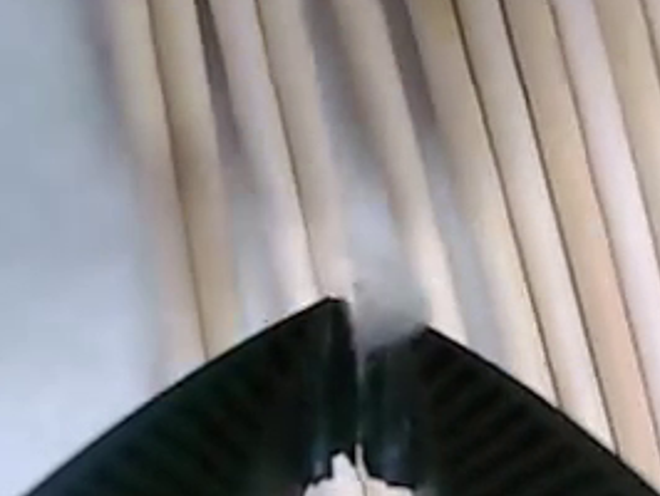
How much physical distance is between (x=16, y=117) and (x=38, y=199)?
0.010 m

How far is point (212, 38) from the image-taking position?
139mm

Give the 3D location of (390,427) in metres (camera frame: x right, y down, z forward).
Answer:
(0.007, 0.020, 0.127)

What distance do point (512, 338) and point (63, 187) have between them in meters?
0.061

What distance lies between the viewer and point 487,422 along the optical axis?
114 millimetres

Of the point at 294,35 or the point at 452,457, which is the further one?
the point at 294,35

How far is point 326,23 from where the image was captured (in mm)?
138

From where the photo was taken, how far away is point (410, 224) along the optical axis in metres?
0.144

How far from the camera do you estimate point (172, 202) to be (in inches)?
5.60

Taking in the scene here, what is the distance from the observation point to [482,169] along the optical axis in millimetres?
143

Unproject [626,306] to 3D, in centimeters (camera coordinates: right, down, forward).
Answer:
(4.0, 0.8, 14.8)

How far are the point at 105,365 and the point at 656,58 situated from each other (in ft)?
0.267

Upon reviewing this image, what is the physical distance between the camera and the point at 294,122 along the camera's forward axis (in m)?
0.140

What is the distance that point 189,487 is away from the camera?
103 millimetres

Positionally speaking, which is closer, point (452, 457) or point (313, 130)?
point (452, 457)

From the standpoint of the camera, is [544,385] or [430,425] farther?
[544,385]

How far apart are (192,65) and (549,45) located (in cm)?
4.5

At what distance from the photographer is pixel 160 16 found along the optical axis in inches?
5.38

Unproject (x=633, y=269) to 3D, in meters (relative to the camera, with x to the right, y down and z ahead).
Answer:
(0.040, 0.003, 0.146)
